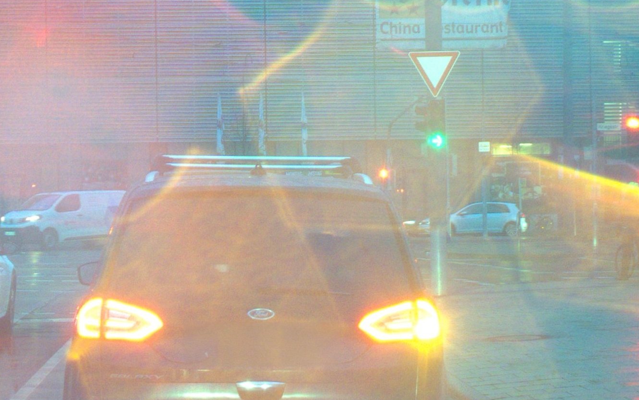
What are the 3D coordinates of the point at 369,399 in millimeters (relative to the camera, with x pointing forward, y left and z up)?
(7182, -218, -863)

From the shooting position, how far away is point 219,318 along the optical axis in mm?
7126

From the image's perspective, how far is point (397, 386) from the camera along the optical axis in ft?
23.6

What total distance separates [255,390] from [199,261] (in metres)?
0.60

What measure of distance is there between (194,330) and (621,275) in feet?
66.2

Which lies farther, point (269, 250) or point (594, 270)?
point (594, 270)

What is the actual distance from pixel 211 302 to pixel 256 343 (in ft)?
0.88

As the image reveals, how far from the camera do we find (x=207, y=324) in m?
7.11

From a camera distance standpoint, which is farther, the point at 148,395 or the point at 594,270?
the point at 594,270

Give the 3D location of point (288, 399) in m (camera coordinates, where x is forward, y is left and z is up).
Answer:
(7.09, 0.13, -0.85)

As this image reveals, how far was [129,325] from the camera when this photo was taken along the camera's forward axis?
7172 millimetres

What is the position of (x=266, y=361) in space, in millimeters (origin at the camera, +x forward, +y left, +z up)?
(7085, 228, -690)

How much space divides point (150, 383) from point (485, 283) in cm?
153

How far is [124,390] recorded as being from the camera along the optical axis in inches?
280

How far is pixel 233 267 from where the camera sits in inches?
281

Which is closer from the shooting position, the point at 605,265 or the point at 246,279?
the point at 246,279

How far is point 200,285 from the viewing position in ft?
23.6

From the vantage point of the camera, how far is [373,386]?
23.6 feet

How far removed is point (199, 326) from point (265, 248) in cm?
44

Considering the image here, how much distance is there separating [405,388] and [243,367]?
0.71m

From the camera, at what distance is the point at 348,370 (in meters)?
7.16
